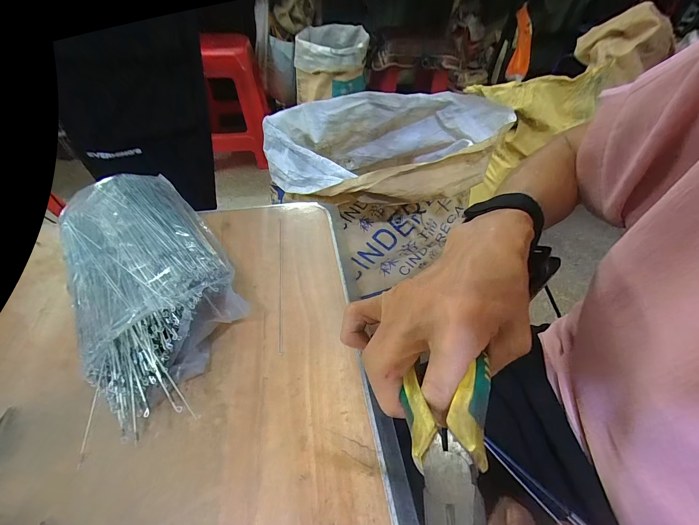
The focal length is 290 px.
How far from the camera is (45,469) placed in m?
0.191

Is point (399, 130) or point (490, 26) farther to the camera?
point (490, 26)

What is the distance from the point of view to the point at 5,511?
0.581 feet

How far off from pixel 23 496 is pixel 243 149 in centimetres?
143.0

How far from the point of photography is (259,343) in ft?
0.826

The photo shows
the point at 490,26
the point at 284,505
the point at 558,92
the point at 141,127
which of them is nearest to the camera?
the point at 284,505

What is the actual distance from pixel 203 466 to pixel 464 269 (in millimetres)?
215

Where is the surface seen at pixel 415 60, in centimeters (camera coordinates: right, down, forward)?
(33.8, -103.6, 151.0)

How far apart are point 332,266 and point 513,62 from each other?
2353 millimetres

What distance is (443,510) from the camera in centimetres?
11.5

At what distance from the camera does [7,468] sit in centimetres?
19.0

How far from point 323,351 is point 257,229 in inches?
6.67

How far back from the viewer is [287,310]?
0.900 ft

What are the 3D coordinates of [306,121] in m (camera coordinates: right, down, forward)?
(-0.076, -0.249, 0.520)

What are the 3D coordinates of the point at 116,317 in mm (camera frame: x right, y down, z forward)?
(-177, 42, 222)

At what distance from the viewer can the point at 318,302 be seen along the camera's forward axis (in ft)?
0.919

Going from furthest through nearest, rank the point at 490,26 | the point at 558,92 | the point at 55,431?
the point at 490,26, the point at 558,92, the point at 55,431

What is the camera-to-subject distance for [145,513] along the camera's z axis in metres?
0.179

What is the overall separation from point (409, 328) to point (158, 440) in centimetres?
19.0

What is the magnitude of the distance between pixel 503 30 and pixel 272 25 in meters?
1.612

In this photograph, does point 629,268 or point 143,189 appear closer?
point 629,268

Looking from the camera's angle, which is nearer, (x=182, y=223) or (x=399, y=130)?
(x=182, y=223)

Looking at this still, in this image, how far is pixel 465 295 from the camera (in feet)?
0.533
